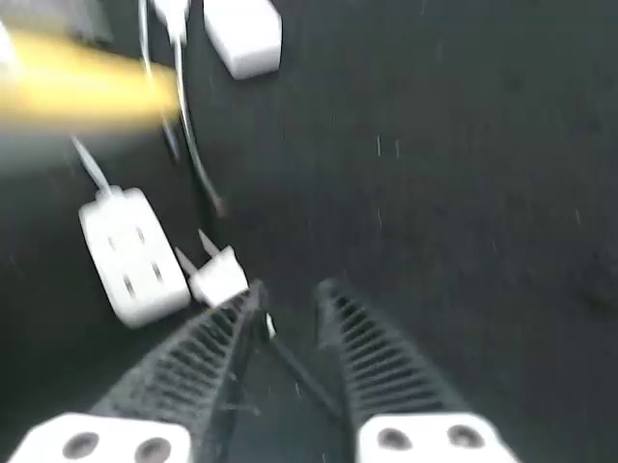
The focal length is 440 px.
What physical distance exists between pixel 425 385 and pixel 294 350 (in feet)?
0.378

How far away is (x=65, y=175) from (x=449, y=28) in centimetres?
22.8

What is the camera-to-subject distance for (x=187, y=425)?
77mm

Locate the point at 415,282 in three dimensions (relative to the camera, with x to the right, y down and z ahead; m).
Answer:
(0.054, 0.027, 0.212)

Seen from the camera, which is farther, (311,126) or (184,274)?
(311,126)

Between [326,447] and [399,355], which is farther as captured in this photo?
[326,447]

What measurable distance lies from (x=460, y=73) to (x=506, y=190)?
0.074 m

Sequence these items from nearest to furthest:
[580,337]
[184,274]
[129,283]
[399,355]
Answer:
[399,355] → [129,283] → [184,274] → [580,337]

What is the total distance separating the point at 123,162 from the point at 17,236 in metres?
0.055

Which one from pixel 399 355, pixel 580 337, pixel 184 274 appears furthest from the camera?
pixel 580 337

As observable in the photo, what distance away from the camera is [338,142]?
229mm

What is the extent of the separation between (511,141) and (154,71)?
0.196 m

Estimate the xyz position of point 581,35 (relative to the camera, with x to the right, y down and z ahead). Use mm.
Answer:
(178, -122, 281)

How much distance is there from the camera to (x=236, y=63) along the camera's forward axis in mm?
233

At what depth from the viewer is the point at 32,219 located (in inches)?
7.65

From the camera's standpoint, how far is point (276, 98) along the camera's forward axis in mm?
231

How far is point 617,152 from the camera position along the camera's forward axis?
0.255 metres

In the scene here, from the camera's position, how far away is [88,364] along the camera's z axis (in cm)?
18.2

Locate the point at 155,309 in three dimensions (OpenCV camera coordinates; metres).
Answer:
(-0.062, 0.035, 0.186)

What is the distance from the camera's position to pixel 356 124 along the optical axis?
234mm

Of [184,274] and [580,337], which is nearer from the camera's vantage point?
[184,274]

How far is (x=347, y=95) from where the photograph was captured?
0.238 metres

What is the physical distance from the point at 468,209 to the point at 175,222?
0.485 feet
